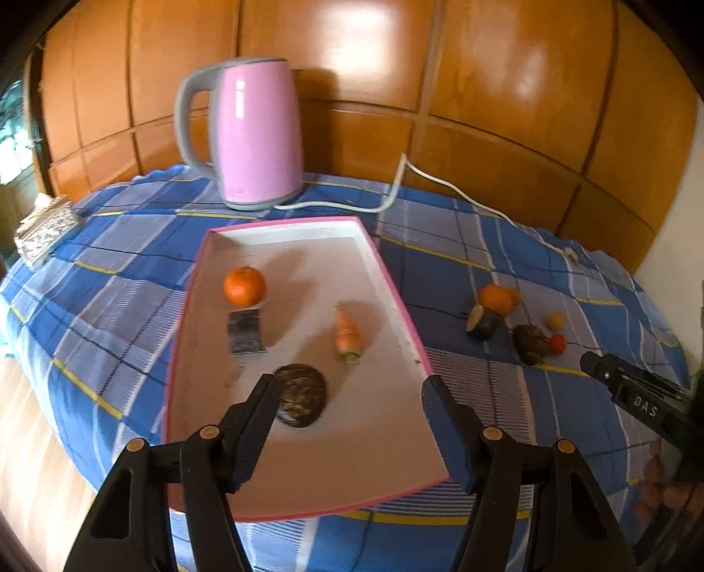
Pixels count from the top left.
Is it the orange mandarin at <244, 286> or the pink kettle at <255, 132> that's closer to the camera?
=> the orange mandarin
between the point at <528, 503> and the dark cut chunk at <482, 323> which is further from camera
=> the dark cut chunk at <482, 323>
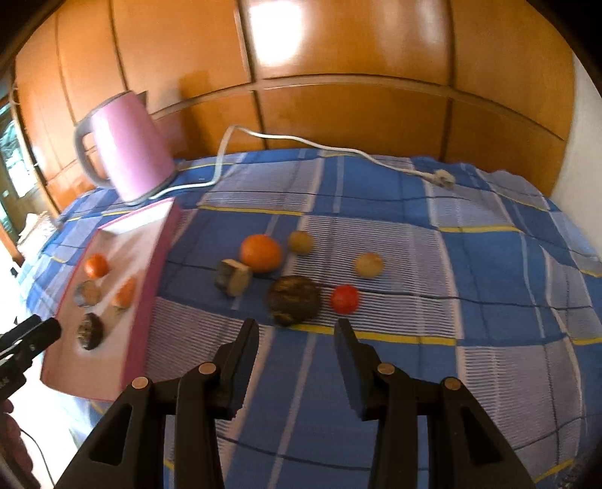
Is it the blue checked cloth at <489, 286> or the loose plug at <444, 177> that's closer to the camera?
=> the blue checked cloth
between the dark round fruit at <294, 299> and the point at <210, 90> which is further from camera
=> the point at <210, 90>
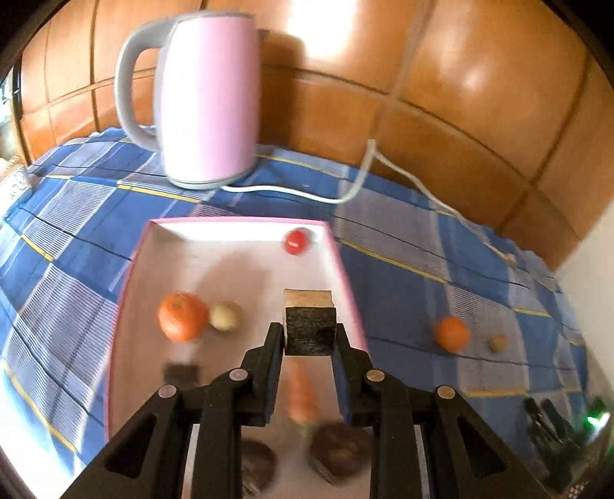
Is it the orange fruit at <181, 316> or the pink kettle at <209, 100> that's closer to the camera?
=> the orange fruit
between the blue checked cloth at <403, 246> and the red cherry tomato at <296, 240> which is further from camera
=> the blue checked cloth
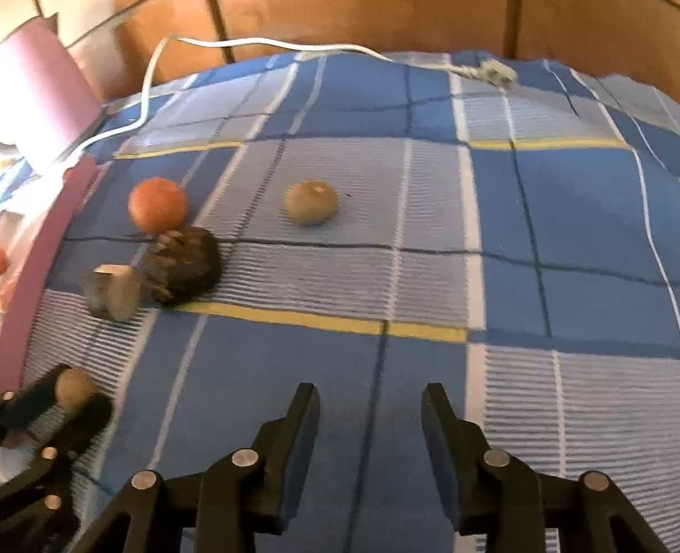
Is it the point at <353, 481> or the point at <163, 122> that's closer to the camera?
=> the point at <353, 481>
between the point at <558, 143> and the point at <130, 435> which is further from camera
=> the point at <558, 143>
